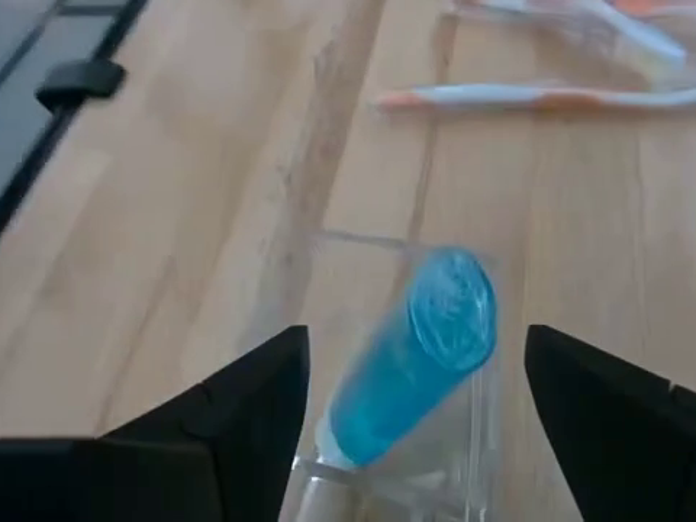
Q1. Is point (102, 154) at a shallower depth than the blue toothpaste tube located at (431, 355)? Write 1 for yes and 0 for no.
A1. 0

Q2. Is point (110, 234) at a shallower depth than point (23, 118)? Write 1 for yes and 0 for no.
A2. 1

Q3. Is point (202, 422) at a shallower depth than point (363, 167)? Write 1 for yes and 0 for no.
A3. 1

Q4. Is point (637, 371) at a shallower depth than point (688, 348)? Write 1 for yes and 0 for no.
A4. 1

